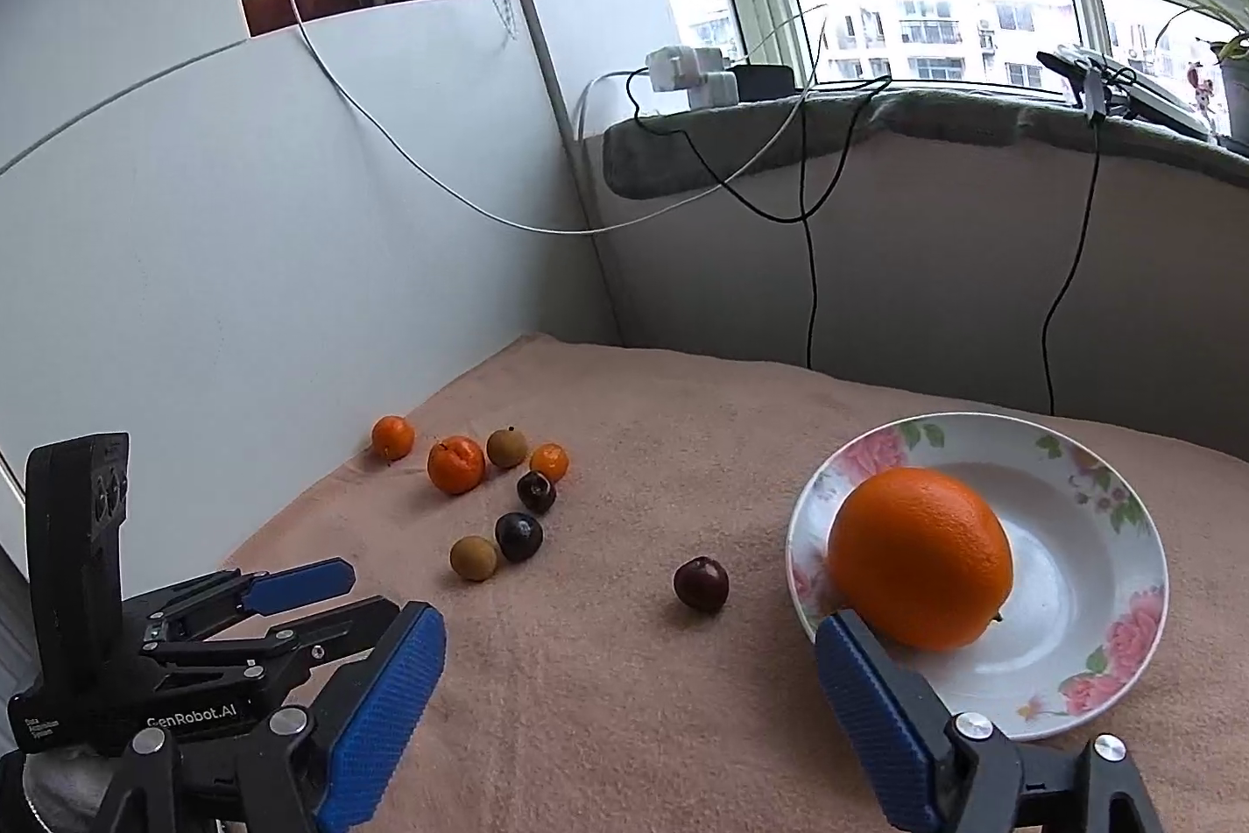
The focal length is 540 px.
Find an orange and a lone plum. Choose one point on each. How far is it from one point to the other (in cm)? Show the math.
Orange: pixel (920, 557), depth ≈ 16.0 cm
Lone plum: pixel (702, 583), depth ≈ 23.4 cm
Difference in the image plane ≈ 6.9 cm
Depth difference = 23.4 − 16.0 = 7.4 cm
Total distance = √(difference in the image plane² + depth difference²) = √(6.9² + 7.4²) = 10.1 cm
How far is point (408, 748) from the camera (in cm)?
20.6
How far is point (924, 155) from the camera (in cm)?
33.1
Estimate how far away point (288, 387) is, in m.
0.37
